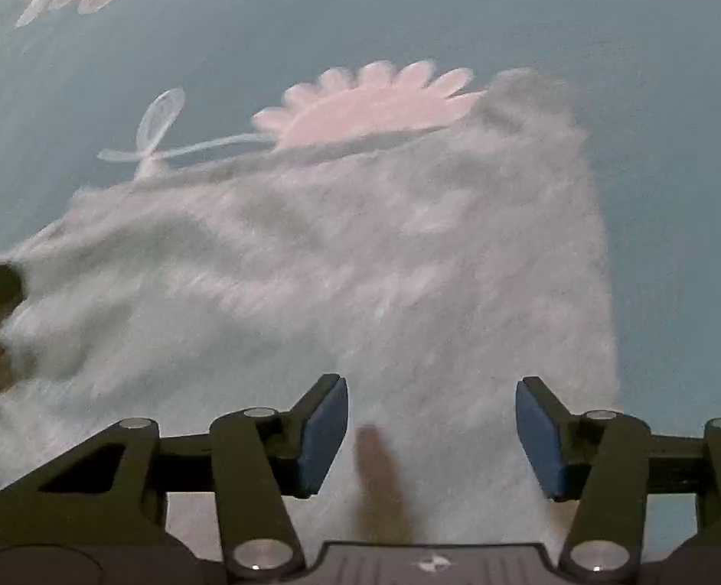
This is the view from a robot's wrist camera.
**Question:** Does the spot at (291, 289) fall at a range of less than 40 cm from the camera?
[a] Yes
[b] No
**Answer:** a

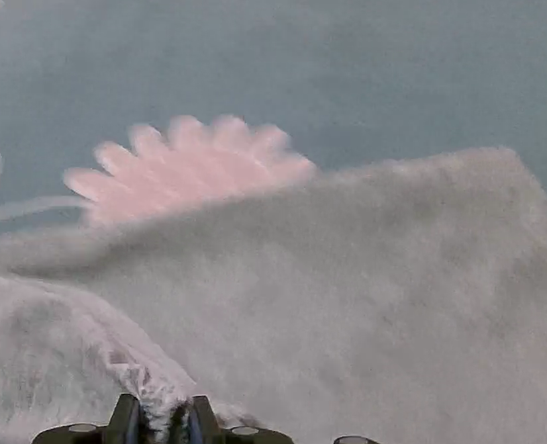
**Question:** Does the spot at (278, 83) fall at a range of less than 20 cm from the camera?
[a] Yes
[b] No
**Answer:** b

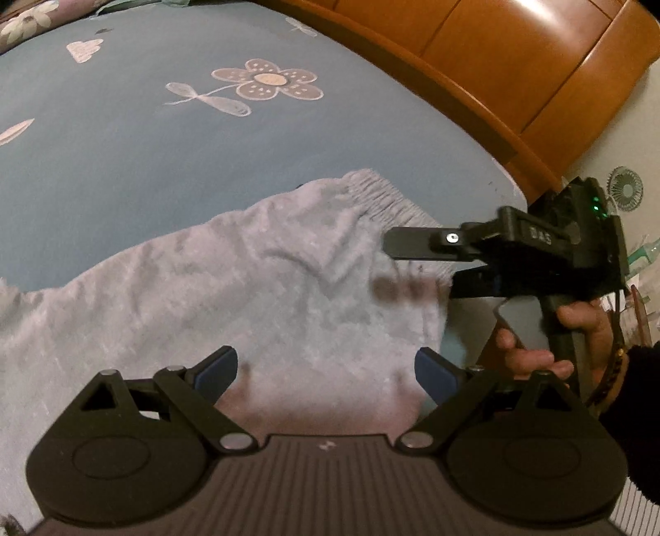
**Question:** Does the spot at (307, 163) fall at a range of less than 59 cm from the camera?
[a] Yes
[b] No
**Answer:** a

